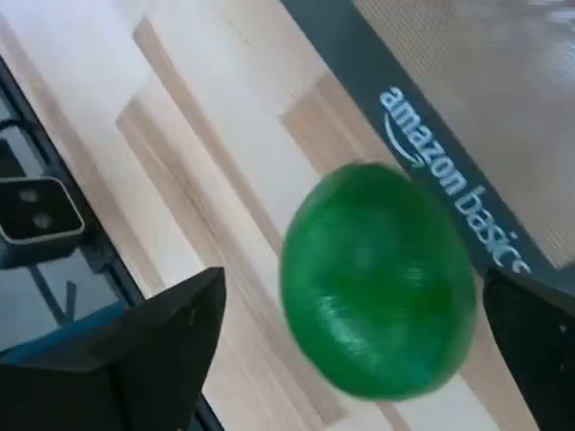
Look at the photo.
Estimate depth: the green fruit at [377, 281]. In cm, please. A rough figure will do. About 12 cm from the camera.
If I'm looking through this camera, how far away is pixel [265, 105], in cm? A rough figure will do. The depth is 19 cm.
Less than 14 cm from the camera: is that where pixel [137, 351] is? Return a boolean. true
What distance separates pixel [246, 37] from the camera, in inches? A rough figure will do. Pixel [246, 37] sits about 8 in away.
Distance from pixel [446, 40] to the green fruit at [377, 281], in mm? The distance is about 101 mm.
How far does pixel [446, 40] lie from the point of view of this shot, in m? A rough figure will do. Its depth is about 0.15 m.
